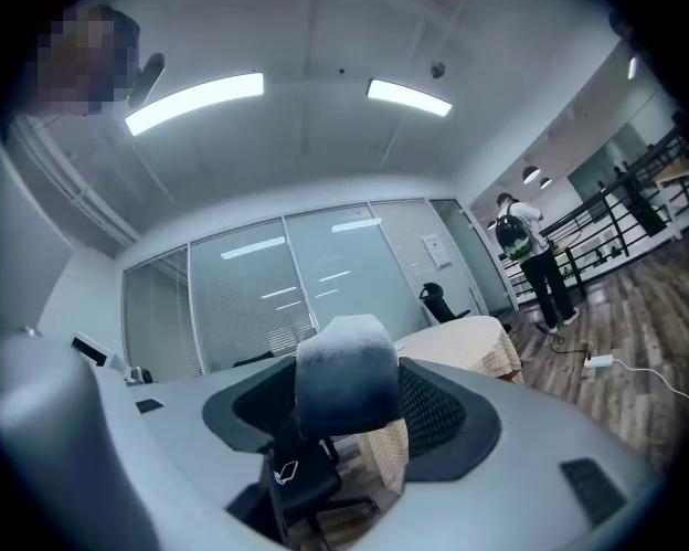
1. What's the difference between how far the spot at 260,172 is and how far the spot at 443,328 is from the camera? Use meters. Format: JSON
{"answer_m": 0.79}
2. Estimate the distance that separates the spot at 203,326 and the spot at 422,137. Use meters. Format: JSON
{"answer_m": 4.25}
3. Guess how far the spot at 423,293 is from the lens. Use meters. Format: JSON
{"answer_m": 1.59}
